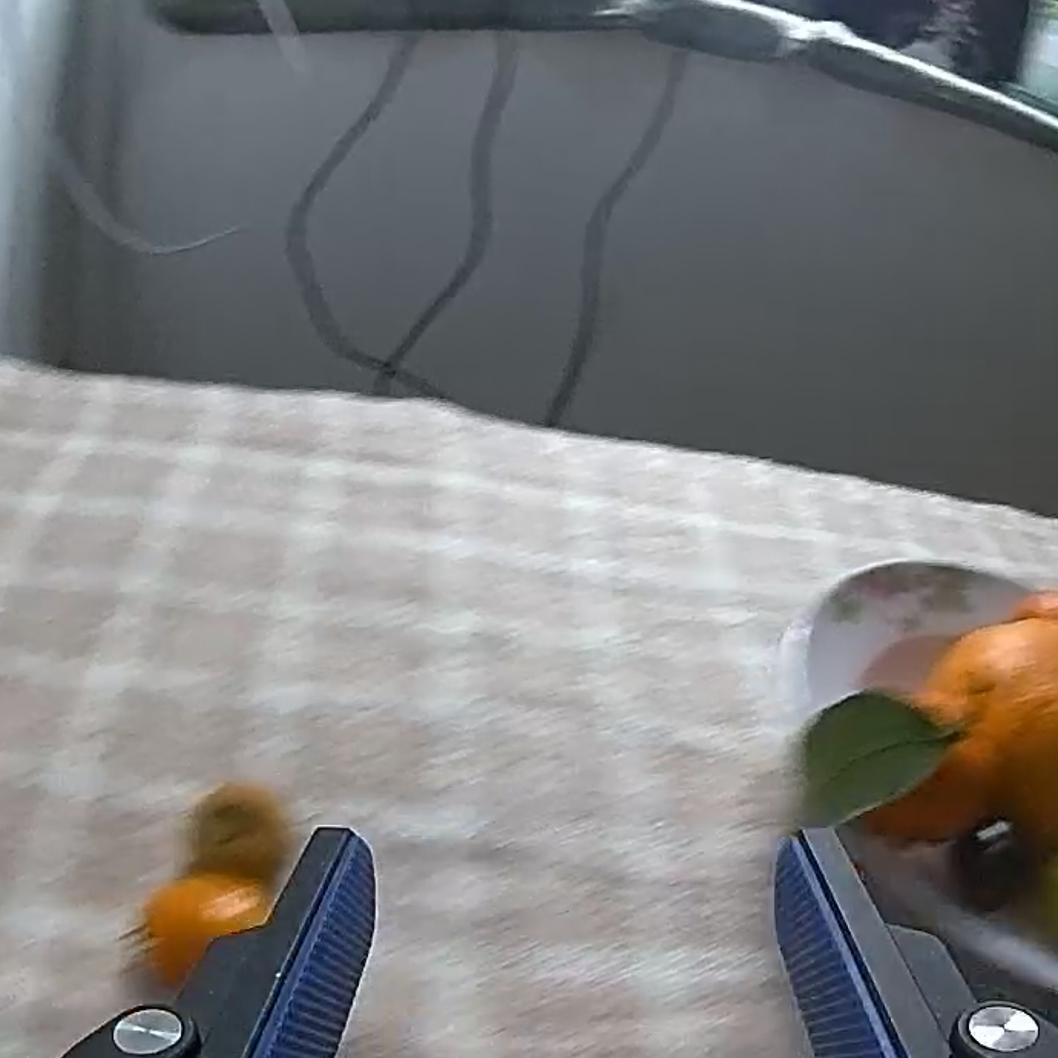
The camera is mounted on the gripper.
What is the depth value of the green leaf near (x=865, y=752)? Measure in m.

Approximately 0.205 metres.

